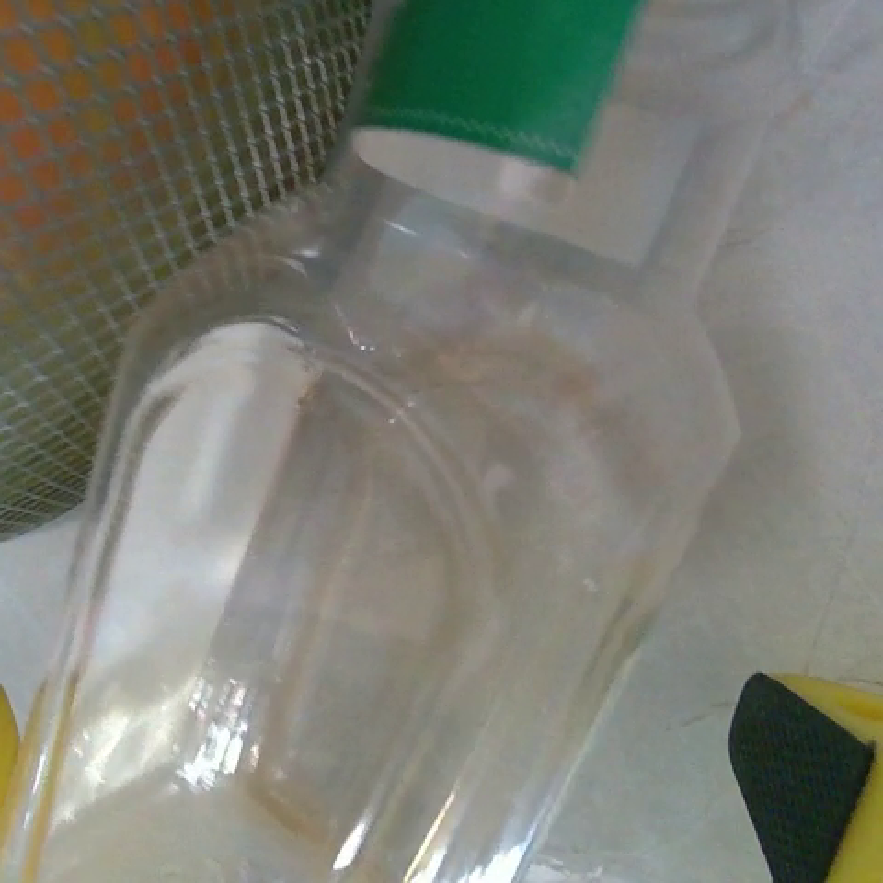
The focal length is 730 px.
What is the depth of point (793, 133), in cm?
9.4
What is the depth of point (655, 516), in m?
0.103
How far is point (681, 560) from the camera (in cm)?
10.2
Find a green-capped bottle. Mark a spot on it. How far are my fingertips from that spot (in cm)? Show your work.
Where the fingertips would meet: pixel (374, 716), depth ≈ 9.3 cm
Green-capped bottle: pixel (418, 442), depth ≈ 11.4 cm
Ahead = object depth - fingertip depth = 11.4 - 9.3 = 2.1 cm
Right of the fingertips ≈ 0.7 cm
Down from the fingertips ≈ -3.5 cm
Distance = √(ahead² + right² + down²) = √(2.1² + 0.7² + (-3.5)²) = 4.1 cm
